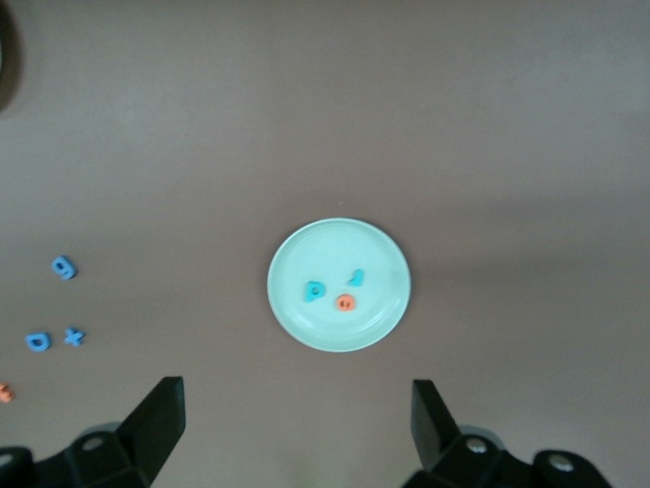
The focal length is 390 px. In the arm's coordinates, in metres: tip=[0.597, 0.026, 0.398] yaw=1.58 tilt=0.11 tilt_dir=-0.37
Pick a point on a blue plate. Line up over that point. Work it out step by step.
Blue plate: at (339, 277)
Where the gripper would land: (328, 226)
Offset right in the picture ≈ 0.015 m
Offset up in the picture ≈ -0.075 m
Picture right, in the arm's axes = (cos(yaw), sin(yaw)) = (cos(1.58), sin(1.58)) = (-0.009, 1.000)
Picture up, in the arm's axes = (-sin(yaw), cos(yaw)) = (-1.000, -0.009)
Move = offset right × picture right + offset up × picture up = 0.015 × (-0.009, 1.000) + (-0.075) × (-1.000, -0.009) = (0.075, 0.016) m
New position = tip + move = (0.597, 0.026) + (0.075, 0.016) = (0.672, 0.042) m
Distance to move = √(0.075² + 0.016²) = 0.077 m
Lined up before the move (within 0.02 m)? 0.077 ≥ 0.02, so no
